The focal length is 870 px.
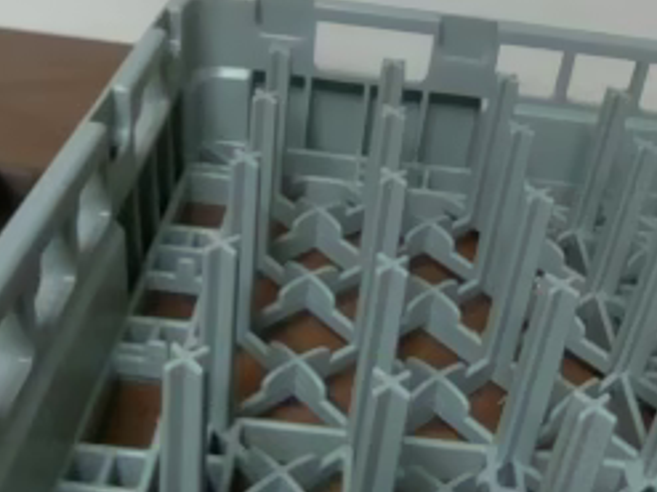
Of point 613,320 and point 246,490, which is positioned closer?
point 246,490

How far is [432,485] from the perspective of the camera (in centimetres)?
29.2

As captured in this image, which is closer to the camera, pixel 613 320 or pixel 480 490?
pixel 480 490

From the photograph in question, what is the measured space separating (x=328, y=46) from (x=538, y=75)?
6.10 inches

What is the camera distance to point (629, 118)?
427 millimetres

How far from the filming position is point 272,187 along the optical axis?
0.42m

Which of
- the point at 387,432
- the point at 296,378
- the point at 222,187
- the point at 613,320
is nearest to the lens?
the point at 387,432

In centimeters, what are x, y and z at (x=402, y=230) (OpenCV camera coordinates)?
(3.7, -0.8, 42.7)

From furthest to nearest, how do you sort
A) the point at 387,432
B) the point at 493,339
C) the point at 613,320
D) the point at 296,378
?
the point at 613,320, the point at 493,339, the point at 296,378, the point at 387,432

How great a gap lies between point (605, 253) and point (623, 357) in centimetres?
6.4

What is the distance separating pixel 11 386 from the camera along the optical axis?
0.24 metres

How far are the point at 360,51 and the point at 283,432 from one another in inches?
14.04

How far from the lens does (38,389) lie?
0.846 feet

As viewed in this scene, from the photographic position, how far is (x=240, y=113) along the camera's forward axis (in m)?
0.44

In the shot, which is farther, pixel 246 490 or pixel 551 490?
pixel 246 490

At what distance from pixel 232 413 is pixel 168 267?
0.10 meters

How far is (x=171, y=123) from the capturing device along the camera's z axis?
1.294 feet

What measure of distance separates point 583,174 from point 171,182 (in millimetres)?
211

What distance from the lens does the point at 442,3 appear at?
0.56 m

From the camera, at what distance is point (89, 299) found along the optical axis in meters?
0.30

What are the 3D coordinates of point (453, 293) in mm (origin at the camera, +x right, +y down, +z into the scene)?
(57, 21, 392)

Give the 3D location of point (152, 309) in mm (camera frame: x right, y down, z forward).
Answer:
(-73, 26, 369)

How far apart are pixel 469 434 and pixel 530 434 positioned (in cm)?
3.0
